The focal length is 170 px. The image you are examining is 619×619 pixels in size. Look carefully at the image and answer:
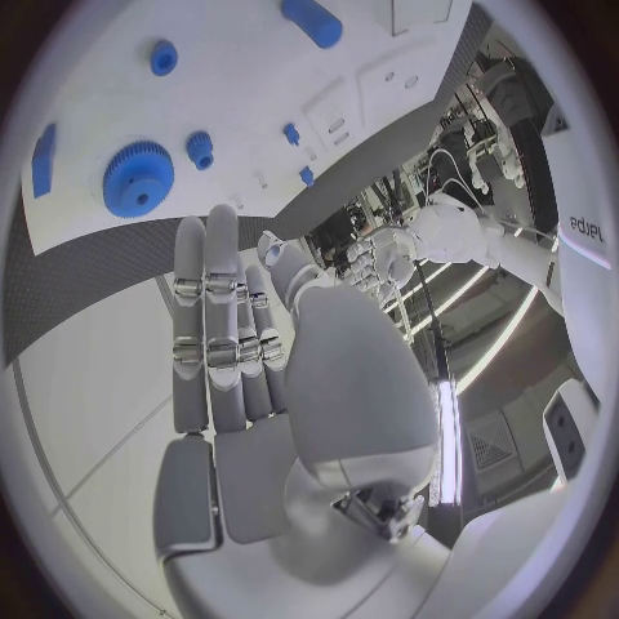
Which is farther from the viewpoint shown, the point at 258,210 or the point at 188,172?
the point at 258,210

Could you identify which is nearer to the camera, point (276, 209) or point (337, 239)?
point (276, 209)

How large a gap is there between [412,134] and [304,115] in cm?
36.1

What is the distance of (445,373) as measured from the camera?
0.542 meters

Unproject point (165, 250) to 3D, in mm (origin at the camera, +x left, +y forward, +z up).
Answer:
(217, 219, 75)

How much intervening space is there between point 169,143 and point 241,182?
0.392 ft

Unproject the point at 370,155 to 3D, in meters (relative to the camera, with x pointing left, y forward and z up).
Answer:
(-0.157, 0.332, 0.291)

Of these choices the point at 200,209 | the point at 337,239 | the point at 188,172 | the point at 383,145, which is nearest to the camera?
the point at 188,172

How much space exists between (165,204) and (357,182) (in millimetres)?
514

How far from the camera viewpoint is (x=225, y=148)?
5.29 inches

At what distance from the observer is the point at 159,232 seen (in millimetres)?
175

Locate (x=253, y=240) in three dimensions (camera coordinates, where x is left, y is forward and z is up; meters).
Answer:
(0.136, 0.446, 0.150)

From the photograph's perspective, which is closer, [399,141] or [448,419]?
[399,141]

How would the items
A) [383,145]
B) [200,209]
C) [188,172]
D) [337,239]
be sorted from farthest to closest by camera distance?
[337,239] → [383,145] → [200,209] → [188,172]

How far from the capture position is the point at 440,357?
1.928 feet

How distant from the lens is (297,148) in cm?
19.9

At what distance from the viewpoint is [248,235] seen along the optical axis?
395mm

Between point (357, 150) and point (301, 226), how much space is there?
339mm

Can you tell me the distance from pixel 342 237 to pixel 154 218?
6.654ft

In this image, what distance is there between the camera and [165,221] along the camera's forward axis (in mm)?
167

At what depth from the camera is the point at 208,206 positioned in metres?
0.202

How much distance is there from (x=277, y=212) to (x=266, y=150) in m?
0.200

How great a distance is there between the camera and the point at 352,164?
1.104 feet
